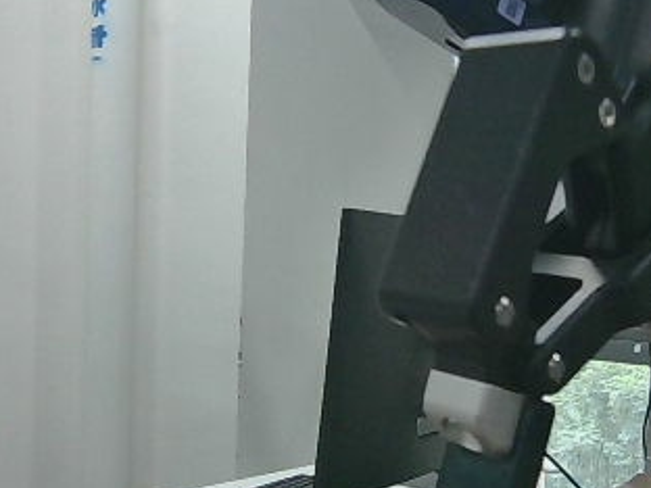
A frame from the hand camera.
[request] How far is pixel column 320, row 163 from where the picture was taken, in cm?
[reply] Roughly 265.3 centimetres
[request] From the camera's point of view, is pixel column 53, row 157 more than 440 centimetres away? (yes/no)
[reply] No
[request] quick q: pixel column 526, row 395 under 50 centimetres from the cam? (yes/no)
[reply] Yes
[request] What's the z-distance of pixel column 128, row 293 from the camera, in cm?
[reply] Roughly 265.4 centimetres
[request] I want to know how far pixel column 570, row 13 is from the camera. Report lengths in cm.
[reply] Roughly 29.8 centimetres
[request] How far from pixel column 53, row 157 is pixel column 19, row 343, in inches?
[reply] Roughly 20.3 inches
